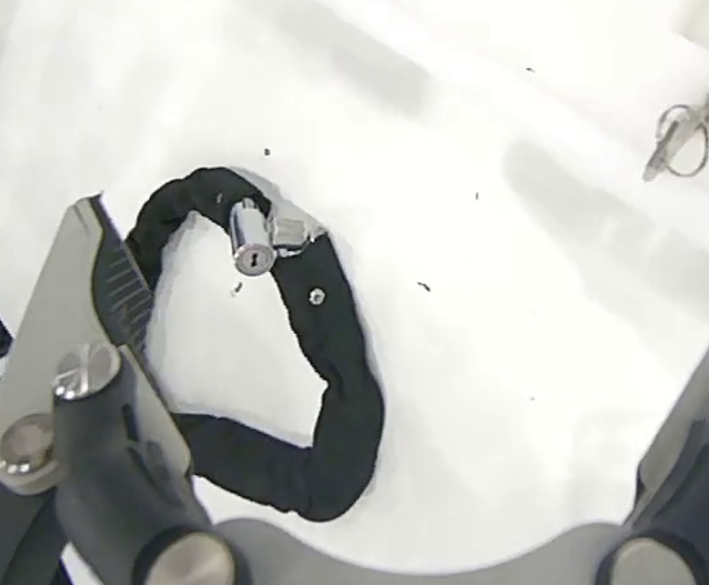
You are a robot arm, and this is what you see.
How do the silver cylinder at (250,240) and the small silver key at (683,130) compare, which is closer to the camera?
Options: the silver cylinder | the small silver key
the small silver key

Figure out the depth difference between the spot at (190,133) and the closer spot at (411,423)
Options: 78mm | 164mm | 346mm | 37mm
78mm

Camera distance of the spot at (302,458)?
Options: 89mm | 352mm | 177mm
352mm

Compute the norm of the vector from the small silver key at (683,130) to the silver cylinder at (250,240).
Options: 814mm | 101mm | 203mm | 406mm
203mm

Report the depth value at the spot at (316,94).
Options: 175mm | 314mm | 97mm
314mm

